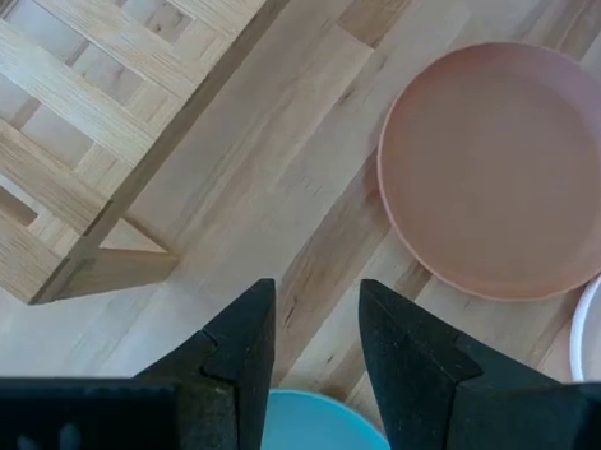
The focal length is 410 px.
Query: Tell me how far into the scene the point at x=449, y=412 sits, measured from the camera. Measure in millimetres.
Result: The camera is 63 millimetres from the point at x=449, y=412.
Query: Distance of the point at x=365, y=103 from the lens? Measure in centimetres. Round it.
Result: About 32 centimetres.
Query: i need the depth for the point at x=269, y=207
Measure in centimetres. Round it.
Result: Estimated at 31 centimetres.
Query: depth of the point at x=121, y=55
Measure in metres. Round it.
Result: Close to 0.14 metres.
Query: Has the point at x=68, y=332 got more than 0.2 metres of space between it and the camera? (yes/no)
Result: Yes
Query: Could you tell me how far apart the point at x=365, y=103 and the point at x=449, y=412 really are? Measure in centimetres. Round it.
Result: Just about 28 centimetres.
